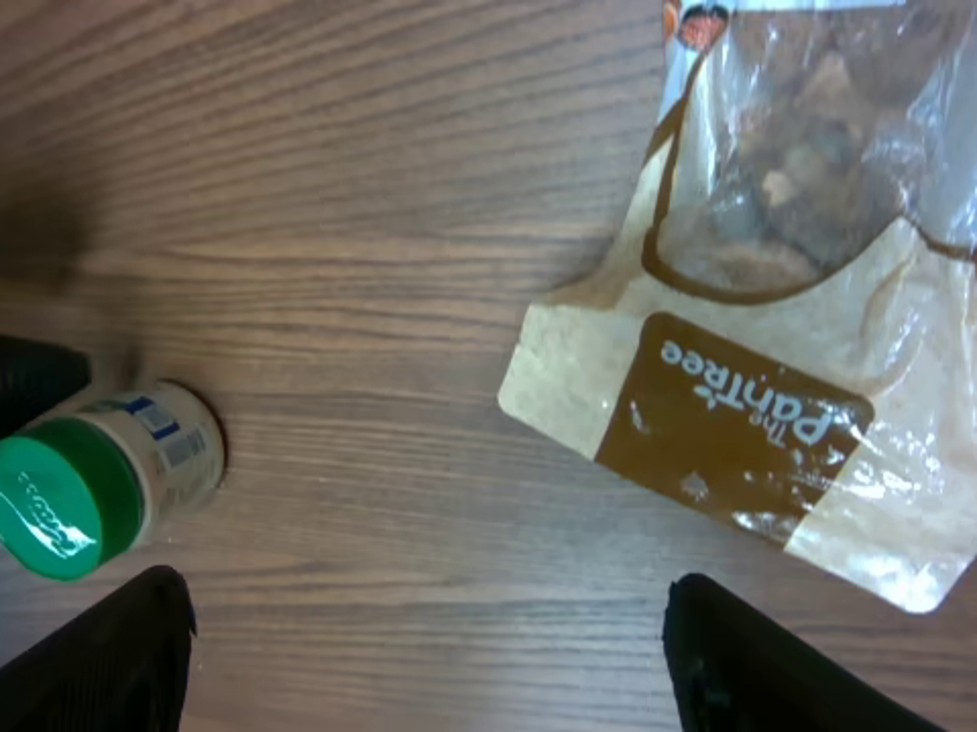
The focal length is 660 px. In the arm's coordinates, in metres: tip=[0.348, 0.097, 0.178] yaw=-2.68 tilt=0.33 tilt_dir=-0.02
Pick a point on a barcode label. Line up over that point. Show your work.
Barcode label: pixel (186, 446)
Spot straight below the gripper: (571, 348)
Error right in the picture ≈ -0.177 m
Error up in the picture ≈ -0.063 m
Picture right, in the arm's axes = (cos(yaw), sin(yaw)) = (cos(-2.68), sin(-2.68)) = (-0.895, -0.445)
Picture up, in the arm's axes = (-sin(yaw), cos(yaw)) = (0.445, -0.895)
Move = error right × picture right + error up × picture up = -0.177 × (-0.895, -0.445) + (-0.063) × (0.445, -0.895) = (0.130, 0.135) m
Goal = tip + move = (0.348, 0.097) + (0.130, 0.135) = (0.478, 0.232) m
Length of the move = √(0.130² + 0.135²) = 0.187 m
Already lined up (within 0.02 m)? 0.187 ≥ 0.02, so no
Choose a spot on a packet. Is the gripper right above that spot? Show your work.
Packet: pixel (796, 362)
Spot straight below the gripper: (571, 348)
Error right in the picture ≈ 0.068 m
Error up in the picture ≈ 0.007 m (measured parallel to the ground, though from here the point appears below the landing spot)
Picture right, in the arm's axes = (cos(yaw), sin(yaw)) = (cos(-2.68), sin(-2.68)) = (-0.895, -0.445)
Picture up, in the arm's axes = (-sin(yaw), cos(yaw)) = (0.445, -0.895)
Move = error right × picture right + error up × picture up = 0.068 × (-0.895, -0.445) + 0.007 × (0.445, -0.895) = (-0.058, -0.037) m
Goal = tip + move = (0.348, 0.097) + (-0.058, -0.037) = (0.290, 0.060) m
Length of the move = √((-0.058)² + (-0.037)²) = 0.069 m
Lined up (within 0.02 m)? 0.069 ≥ 0.02, so no
